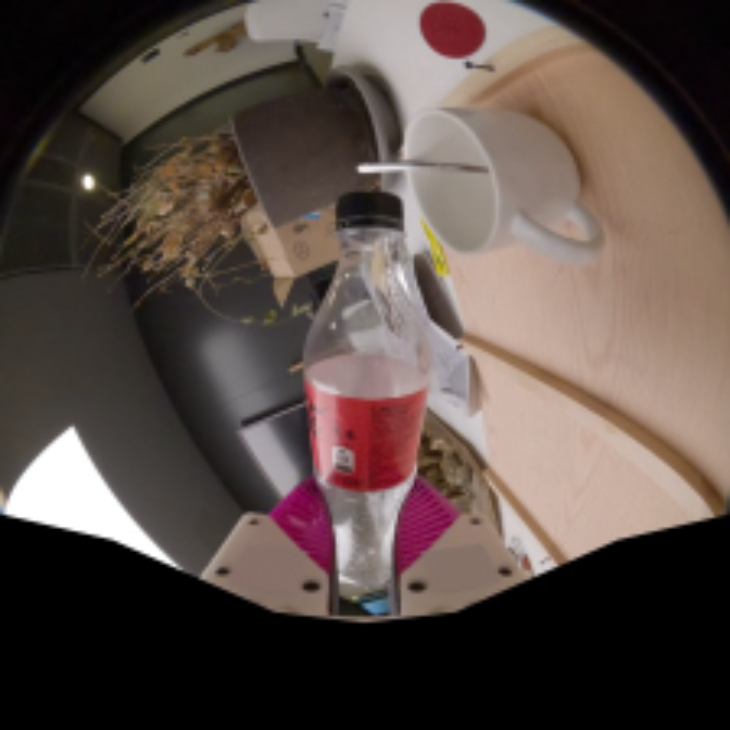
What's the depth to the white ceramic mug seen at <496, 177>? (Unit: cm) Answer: About 8.9 cm from the camera.
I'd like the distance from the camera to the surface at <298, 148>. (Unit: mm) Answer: 265 mm or so.
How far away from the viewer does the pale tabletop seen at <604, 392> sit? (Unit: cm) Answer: About 16.0 cm.
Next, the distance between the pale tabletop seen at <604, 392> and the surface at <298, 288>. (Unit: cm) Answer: About 236.7 cm, straight-line.
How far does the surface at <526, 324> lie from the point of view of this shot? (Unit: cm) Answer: 24.1 cm.
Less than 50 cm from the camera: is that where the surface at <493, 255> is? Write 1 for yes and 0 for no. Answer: 1
